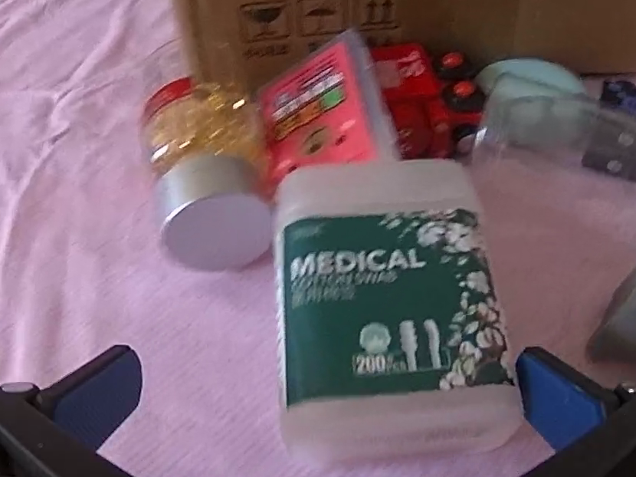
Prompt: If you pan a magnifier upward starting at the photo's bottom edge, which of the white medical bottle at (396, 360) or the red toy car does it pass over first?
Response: The white medical bottle.

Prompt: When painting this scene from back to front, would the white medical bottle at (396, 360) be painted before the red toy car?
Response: No.

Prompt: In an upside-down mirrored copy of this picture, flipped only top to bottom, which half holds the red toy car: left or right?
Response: Right.

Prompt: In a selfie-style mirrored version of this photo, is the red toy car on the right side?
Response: No.

